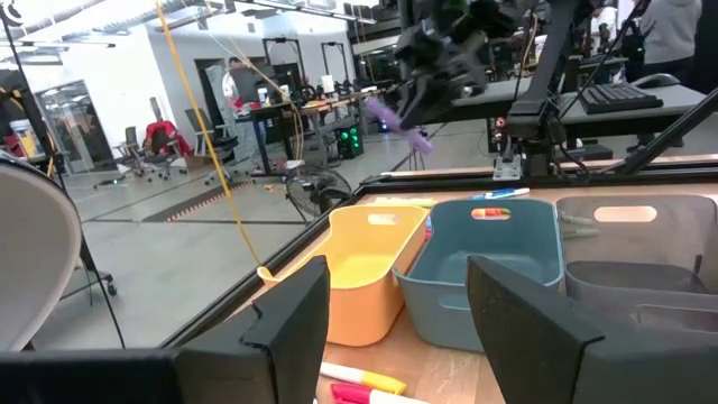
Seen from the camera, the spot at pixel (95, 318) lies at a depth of 1968 millimeters.
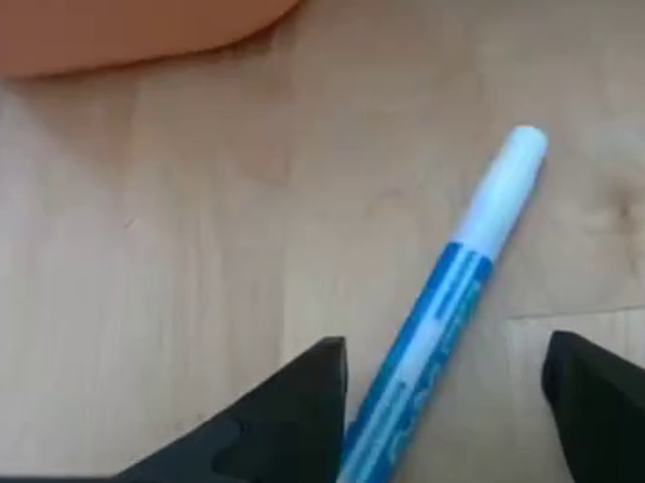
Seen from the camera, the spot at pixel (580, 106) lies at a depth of 121 millimeters.
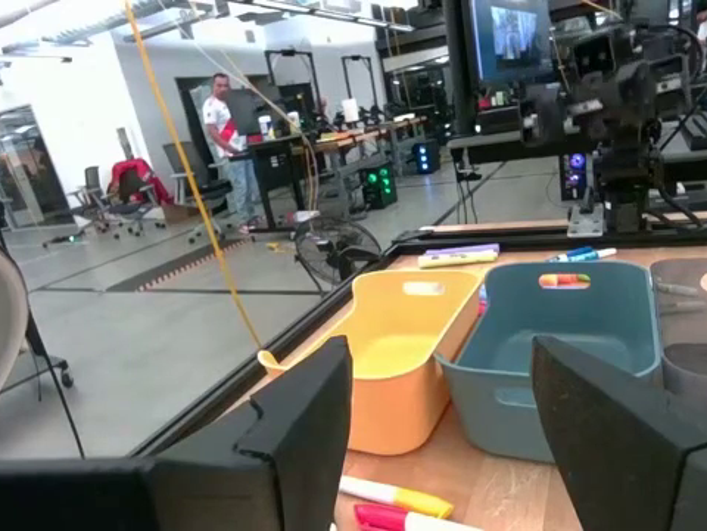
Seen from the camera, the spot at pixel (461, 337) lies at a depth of 414 millimeters.
